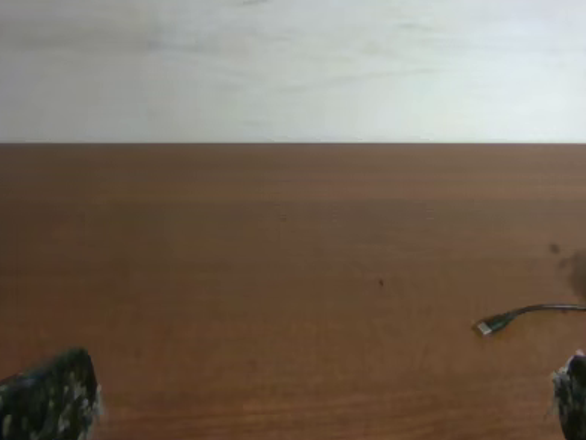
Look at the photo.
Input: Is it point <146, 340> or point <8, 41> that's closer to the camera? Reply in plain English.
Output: Looks like point <146, 340>.
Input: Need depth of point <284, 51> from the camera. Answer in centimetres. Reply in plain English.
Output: It's 56.7 cm away.
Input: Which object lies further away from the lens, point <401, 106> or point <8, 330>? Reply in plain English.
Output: Point <401, 106> is farther.
